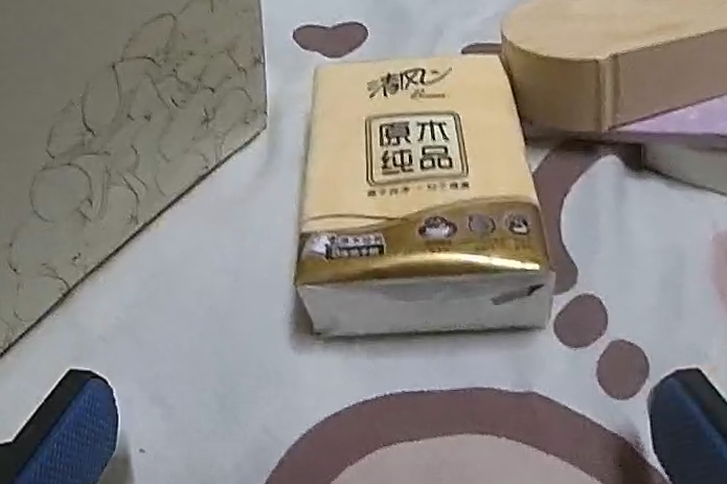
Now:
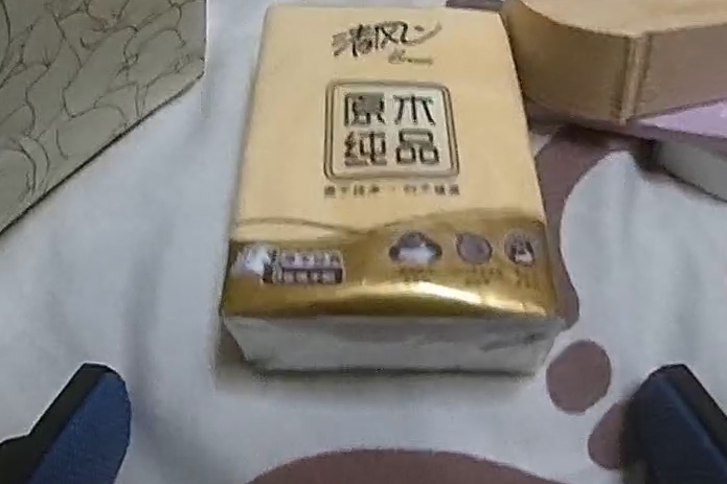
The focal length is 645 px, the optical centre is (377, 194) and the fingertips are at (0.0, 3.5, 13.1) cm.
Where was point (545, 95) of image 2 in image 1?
[539, 116]
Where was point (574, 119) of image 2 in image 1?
[565, 133]
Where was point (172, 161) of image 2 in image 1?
[247, 190]
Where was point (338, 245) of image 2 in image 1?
[380, 229]
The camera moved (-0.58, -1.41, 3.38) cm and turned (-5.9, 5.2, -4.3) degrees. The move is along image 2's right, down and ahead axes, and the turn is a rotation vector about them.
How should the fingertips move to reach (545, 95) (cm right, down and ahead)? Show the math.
Match in image 1: (539, 116)
Lens distortion: small
With the camera's turn undone = (539, 116) rotated by (5.9, -5.2, 4.3) degrees = (488, 60)
Parallax in x = 488 - 545 = -57 px
Pixels from centre = 488 - 377 = 111 px
Depth = (focal length * move right - pixels from centre * move ahead) / parallax = (645 * (-0.58) - 111 * 3.38) / (-57) = (-374.1 - 375.18) / (-57) = -749.28 / (-57) = 13.1 cm
Right of the camera = (x - centre x) * depth / focal length = (545 - 377) * 13.1 / 645 = 3.4 cm
Down from the camera = (y - centre y) * depth / focal length = (95 - 194) * 13.1 / 645 = -2.0 cm
From the fingertips = (right, down, depth) - fingertips = (3.4, -2.0, 13.1) - (0.0, 3.5, 13.1) = (3.4, -5.5, 0.0) cm
Between the fingers? no
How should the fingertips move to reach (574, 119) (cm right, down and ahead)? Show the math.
Match in image 1: (565, 133)
Lens distortion: small
With the camera's turn undone = (565, 133) rotated by (5.9, -5.2, 4.3) degrees = (512, 79)
Parallax in x = 512 - 574 = -62 px
Pixels from centre = 512 - 377 = 135 px
Depth = (focal length * move right - pixels from centre * move ahead) / parallax = (645 * (-0.58) - 135 * 3.38) / (-62) = (-374.1 - 456.3) / (-62) = -830.4 / (-62) = 13.4 cm
Right of the camera ~ 4.3 cm
Down from the camera ~ -1.6 cm
From the fingertips = (right, down, depth) - fingertips = (4.3, -1.6, 13.4) - (0.0, 3.5, 13.1) = (4.3, -5.1, 0.3) cm
Between the fingers? no
